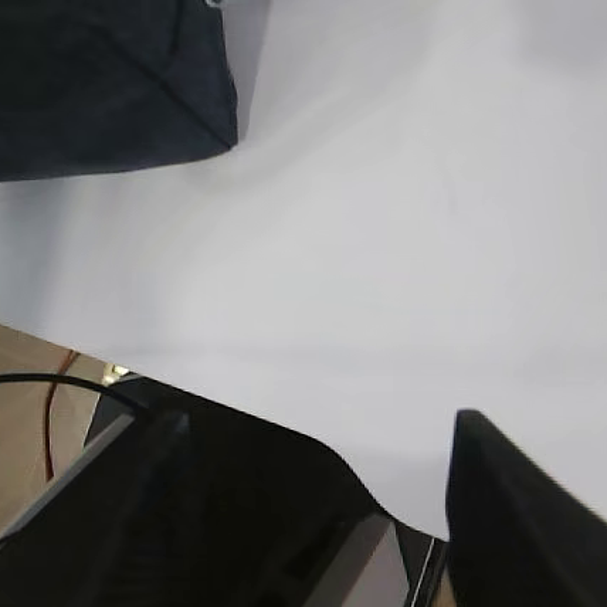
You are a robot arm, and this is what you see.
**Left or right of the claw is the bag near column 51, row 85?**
left

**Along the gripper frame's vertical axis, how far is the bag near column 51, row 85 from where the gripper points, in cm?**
4.2 centimetres up

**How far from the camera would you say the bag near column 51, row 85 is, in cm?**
27.1 centimetres

